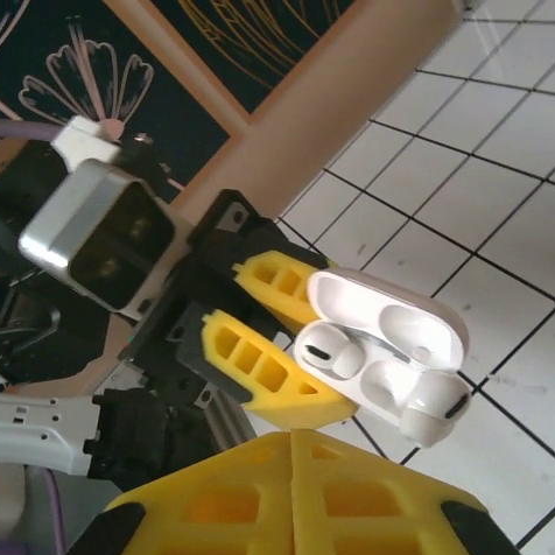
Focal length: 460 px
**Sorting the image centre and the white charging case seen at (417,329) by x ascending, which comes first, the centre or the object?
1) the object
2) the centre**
2

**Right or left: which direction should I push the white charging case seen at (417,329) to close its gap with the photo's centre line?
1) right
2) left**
2

